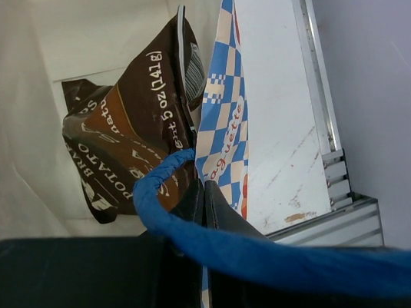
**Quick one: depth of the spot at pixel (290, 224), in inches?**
17.2in

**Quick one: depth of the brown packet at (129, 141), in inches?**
9.0in

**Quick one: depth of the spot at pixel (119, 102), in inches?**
8.5in

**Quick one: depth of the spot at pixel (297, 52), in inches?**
16.2in

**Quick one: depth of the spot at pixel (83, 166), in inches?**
12.1in

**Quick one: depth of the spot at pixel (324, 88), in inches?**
17.3in

